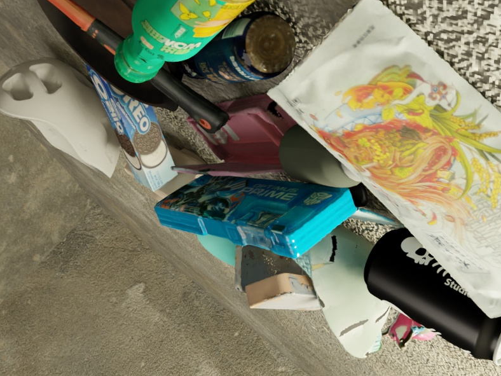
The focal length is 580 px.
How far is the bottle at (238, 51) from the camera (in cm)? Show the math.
Edge pixels: (184, 71), (294, 35)
Real span ≈ 10.7 cm
Span in the image = √((294 − 184)² + (71 − 35)²) = 116 px
Distance = focal length × real span ÷ span in the image = 580 × 10.7 ÷ 116 = 53.5 cm
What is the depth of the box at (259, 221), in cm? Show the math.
Edge pixels: (169, 195), (393, 223)
Real span ≈ 25.2 cm
Span in the image = √((393 − 169)² + (223 − 195)²) = 226 px
Distance = focal length × real span ÷ span in the image = 580 × 25.2 ÷ 226 = 64.7 cm
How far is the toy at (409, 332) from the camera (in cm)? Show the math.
Edge pixels: (398, 314), (432, 339)
Real span ≈ 6.0 cm
Span in the image = √((432 − 398)² + (339 − 314)²) = 42 px
Distance = focal length × real span ÷ span in the image = 580 × 6.0 ÷ 42 = 82.9 cm
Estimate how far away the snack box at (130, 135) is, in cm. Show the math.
Edge pixels: (91, 67), (143, 185)
Real span ≈ 19.6 cm
Span in the image = √((143 − 91)² + (185 − 67)²) = 129 px
Distance = focal length × real span ÷ span in the image = 580 × 19.6 ÷ 129 = 88.1 cm
